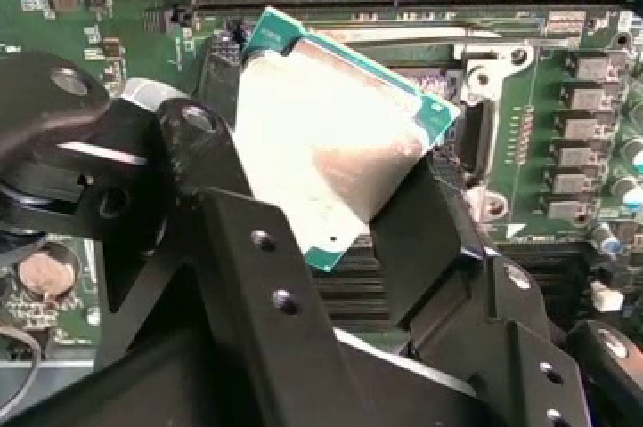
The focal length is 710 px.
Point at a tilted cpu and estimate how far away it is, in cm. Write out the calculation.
Position in the image: (328, 146)
Endpoints: (238, 103), (394, 192)
Span in pixels = √((394 − 238)² + (192 − 103)²) = 180 px
Physical span ≈ 3.9 cm
Depth = focal length × physical span ÷ span in pixels = 710 × 3.9 ÷ 180 = 15.4 cm
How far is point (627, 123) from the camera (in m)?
0.231
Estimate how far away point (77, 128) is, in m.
0.105
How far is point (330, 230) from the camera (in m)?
0.154
